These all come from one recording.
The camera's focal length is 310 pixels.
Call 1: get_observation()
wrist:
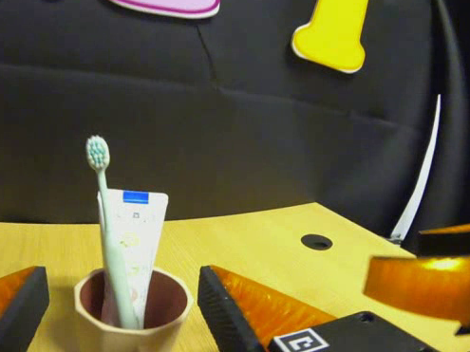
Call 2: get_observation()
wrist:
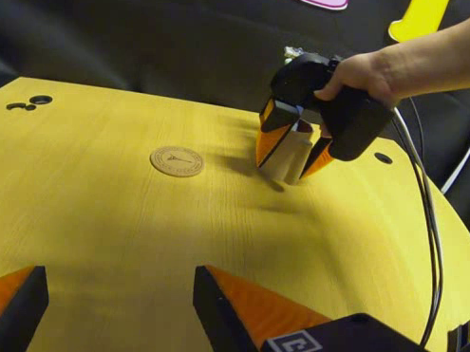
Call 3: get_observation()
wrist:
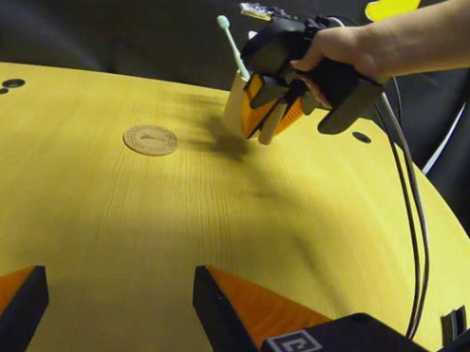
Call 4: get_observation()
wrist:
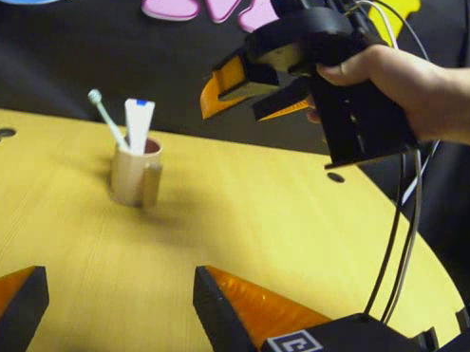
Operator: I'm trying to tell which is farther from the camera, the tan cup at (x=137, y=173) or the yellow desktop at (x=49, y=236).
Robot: tan cup
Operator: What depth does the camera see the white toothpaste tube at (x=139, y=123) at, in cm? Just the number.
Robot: 45.8
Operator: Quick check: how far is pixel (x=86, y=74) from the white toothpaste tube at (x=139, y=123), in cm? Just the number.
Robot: 27.4
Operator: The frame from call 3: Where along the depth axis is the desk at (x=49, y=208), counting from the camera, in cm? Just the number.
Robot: 29.1
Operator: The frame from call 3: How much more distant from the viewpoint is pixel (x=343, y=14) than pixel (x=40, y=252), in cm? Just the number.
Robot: 36.8
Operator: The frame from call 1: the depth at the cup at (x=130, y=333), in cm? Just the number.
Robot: 15.3
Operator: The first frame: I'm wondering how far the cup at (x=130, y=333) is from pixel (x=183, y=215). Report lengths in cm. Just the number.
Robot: 31.2
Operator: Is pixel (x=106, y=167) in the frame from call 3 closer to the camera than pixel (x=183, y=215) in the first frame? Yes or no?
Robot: Yes.
